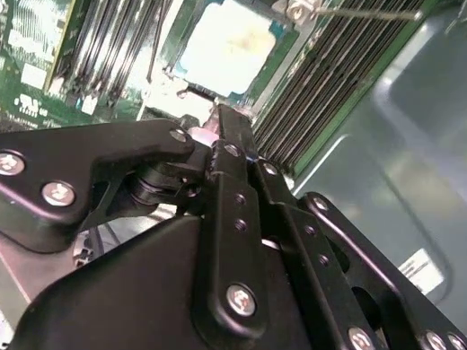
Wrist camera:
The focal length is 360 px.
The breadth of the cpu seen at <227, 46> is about 44 millimetres.
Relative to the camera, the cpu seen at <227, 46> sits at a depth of 199 millimetres.
